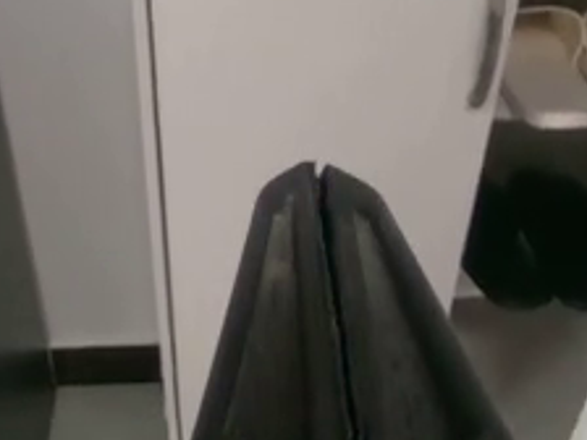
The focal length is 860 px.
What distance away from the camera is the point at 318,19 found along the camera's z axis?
21.77 inches

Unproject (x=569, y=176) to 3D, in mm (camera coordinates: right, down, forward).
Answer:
(292, -46, 950)

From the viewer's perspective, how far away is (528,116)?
68.6 centimetres

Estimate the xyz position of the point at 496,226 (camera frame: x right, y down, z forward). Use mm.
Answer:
(197, 7, 871)

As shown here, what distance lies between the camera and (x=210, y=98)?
581 millimetres

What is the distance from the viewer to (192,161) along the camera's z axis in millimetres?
611

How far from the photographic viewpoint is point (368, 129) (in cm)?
61.1

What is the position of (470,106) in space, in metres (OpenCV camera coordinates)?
(0.119, -0.078, 0.603)

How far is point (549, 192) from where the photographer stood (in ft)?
3.000

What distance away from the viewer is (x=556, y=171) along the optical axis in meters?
0.953

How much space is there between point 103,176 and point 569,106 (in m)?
0.498

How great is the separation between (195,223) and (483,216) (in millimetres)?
349

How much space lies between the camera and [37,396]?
1010 millimetres

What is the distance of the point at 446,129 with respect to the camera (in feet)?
2.029
